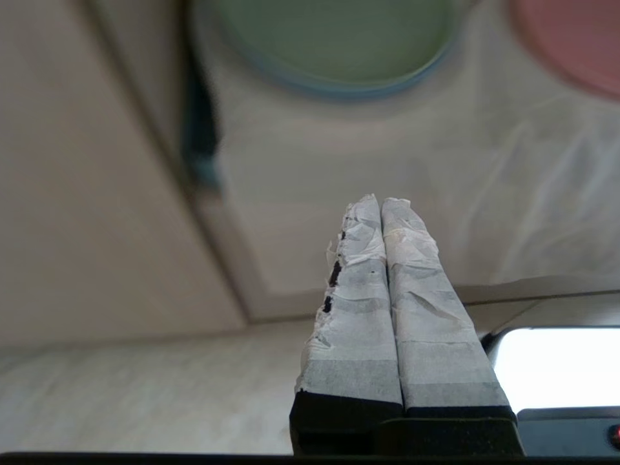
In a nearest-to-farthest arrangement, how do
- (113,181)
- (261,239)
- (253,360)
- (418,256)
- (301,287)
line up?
(418,256) < (113,181) < (261,239) < (301,287) < (253,360)

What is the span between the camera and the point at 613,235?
43.2cm

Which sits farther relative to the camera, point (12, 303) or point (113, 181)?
point (12, 303)

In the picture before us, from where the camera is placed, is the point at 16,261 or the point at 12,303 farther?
the point at 12,303

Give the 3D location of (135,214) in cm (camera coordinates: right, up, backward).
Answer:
(-13.8, 1.4, -34.4)

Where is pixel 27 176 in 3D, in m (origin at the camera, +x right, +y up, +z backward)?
(-0.187, 0.037, -0.293)

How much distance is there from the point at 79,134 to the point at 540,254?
45.1 cm

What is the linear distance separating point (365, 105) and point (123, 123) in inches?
6.60

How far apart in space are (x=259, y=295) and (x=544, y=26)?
0.45 meters

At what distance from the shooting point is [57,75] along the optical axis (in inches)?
8.48

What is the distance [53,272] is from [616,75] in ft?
1.84

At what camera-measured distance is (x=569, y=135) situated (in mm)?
333

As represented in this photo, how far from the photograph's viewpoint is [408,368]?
0.256 ft

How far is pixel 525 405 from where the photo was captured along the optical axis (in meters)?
0.44

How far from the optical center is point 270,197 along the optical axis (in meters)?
0.35

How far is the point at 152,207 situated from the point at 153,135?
8.4 cm

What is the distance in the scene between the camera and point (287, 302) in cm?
62.8

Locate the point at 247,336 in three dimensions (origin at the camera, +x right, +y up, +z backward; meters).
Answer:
(-0.106, -0.179, -0.726)

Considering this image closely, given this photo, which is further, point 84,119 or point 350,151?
point 350,151

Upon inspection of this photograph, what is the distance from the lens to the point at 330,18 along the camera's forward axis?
1.160 ft

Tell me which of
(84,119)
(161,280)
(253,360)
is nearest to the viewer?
(84,119)

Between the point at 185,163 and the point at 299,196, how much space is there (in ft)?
0.30

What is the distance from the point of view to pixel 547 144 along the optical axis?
33.4 centimetres
